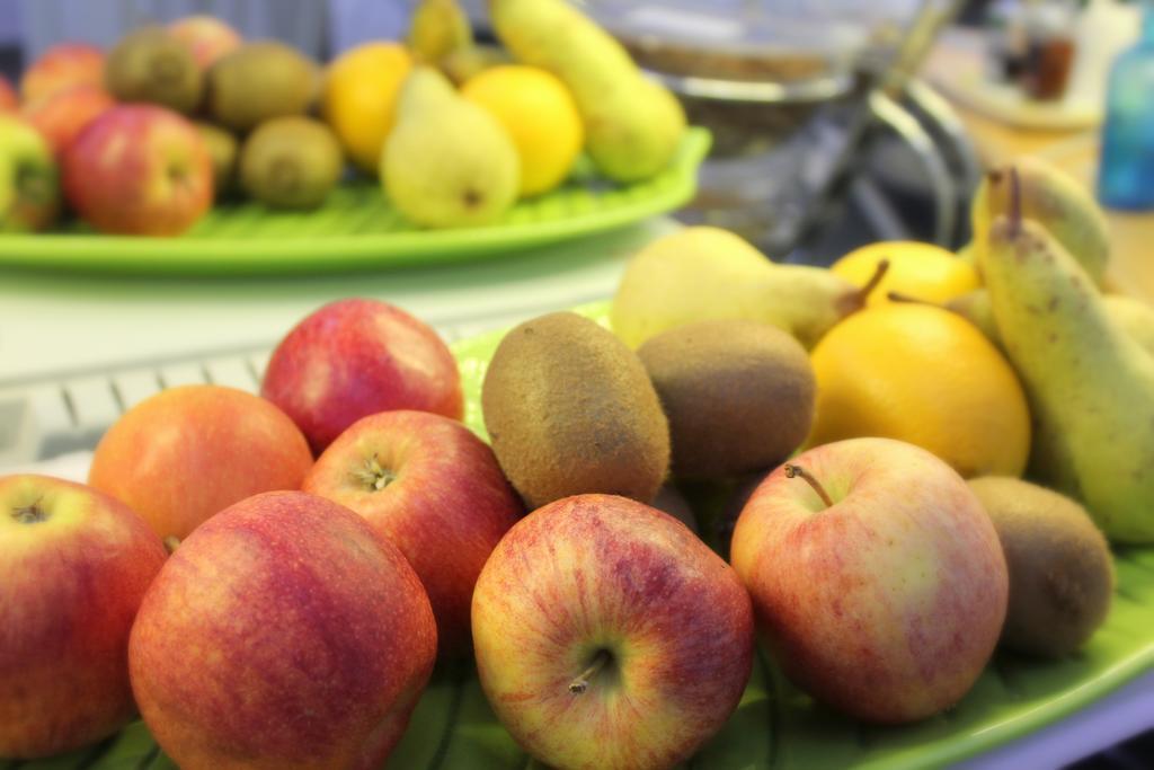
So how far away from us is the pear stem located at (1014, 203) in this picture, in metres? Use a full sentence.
The range from the camera to the pear stem located at (1014, 203) is 0.567m.
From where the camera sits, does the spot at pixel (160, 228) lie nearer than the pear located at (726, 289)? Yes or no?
no
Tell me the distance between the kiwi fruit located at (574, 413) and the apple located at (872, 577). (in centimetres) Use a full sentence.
The actual distance between the kiwi fruit located at (574, 413) and the apple located at (872, 577) is close to 9.6cm.
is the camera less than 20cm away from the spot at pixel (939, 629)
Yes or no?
no
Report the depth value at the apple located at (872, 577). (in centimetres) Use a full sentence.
In this image, the depth of the apple located at (872, 577) is roughly 45.7cm.
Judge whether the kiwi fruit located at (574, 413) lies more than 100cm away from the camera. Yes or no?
no
